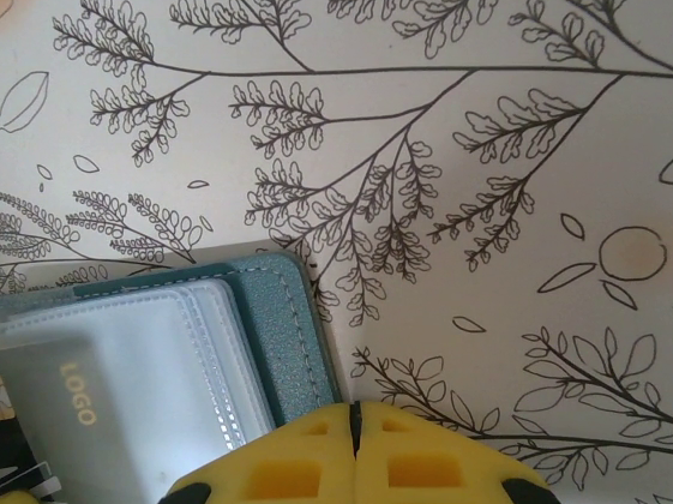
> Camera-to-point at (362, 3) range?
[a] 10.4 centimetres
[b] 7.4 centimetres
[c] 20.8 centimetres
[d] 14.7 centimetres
[b]
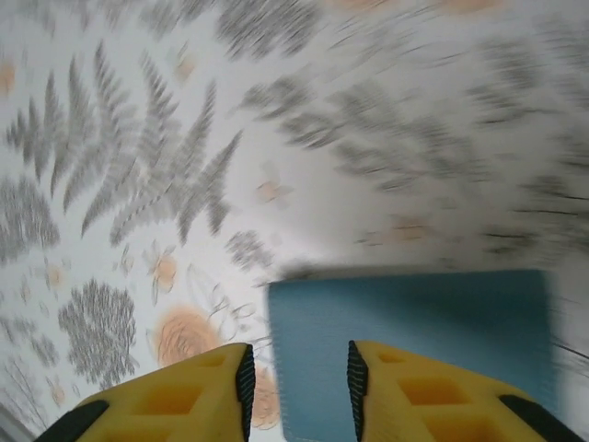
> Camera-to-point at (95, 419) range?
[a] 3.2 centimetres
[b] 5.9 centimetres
[b]
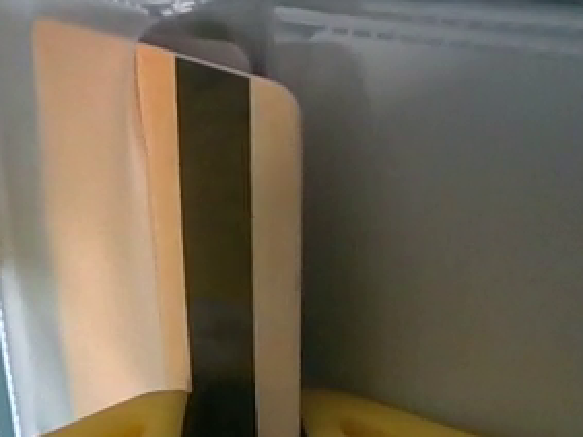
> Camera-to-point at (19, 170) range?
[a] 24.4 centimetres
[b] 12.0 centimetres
[b]
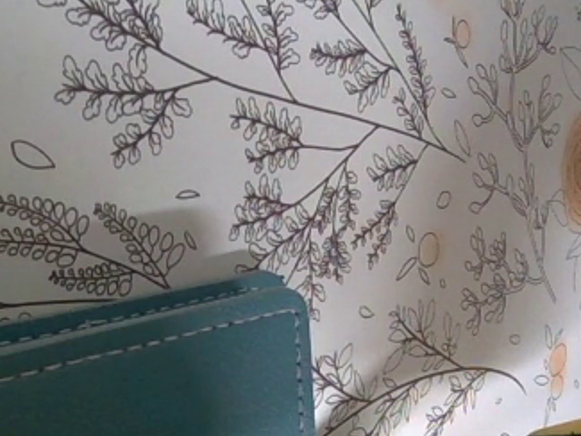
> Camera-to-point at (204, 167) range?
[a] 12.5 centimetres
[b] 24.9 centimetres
[a]
